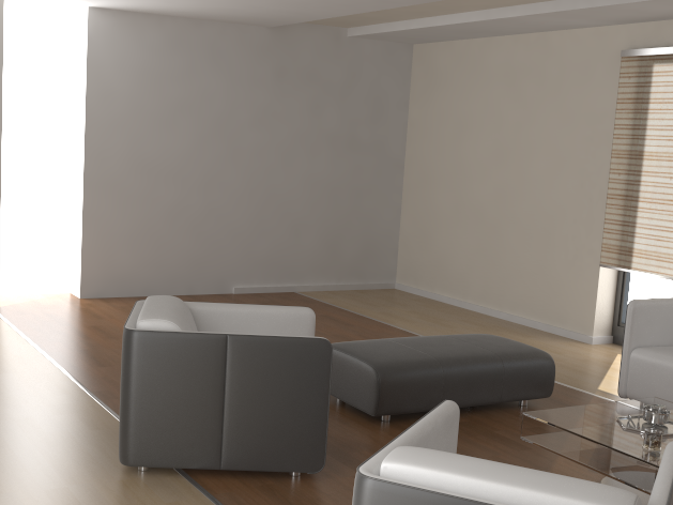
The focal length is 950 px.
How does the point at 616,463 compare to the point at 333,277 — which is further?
the point at 333,277

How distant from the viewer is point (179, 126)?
27.9 ft

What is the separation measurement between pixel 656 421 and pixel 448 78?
215 inches

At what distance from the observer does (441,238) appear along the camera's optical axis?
9.39 m

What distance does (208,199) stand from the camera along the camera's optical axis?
8757 mm

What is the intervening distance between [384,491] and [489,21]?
5.94 m

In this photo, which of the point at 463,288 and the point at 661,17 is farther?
the point at 463,288

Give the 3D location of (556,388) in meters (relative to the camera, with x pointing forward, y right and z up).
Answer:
(6.23, 1.42, -0.88)

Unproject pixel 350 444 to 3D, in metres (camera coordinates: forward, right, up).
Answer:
(4.77, 0.07, -0.97)

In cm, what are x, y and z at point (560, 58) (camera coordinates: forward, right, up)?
(806, 185, 161)

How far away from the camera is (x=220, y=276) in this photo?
893 cm

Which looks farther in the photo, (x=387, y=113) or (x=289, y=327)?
(x=387, y=113)

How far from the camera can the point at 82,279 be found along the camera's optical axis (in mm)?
8215

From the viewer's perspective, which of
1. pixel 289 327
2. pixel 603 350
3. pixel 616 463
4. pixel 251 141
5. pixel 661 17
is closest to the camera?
pixel 616 463

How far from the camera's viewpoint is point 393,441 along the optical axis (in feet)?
9.04

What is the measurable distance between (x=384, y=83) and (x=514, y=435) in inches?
207

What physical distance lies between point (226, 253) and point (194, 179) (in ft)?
2.55

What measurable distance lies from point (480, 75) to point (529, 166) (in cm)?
108

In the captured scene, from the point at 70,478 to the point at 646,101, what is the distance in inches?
205

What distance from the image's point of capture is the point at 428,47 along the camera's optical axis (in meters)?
9.54

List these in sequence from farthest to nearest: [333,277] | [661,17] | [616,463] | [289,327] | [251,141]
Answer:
[333,277] → [251,141] → [661,17] → [289,327] → [616,463]

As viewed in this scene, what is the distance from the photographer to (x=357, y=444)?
478cm

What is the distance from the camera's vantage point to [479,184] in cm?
890
